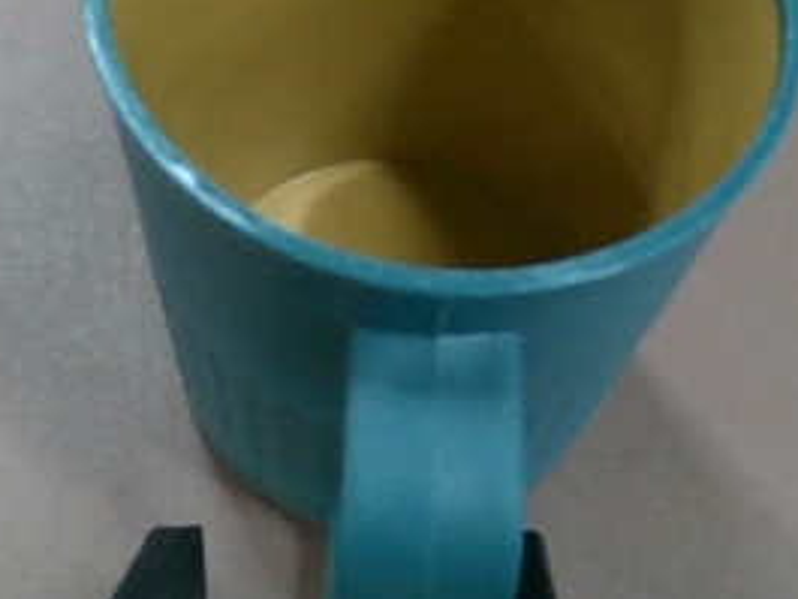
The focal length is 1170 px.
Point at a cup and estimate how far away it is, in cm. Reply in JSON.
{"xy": [444, 16], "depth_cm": 17.3}
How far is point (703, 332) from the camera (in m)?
0.22
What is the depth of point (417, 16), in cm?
17.4
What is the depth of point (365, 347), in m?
0.11
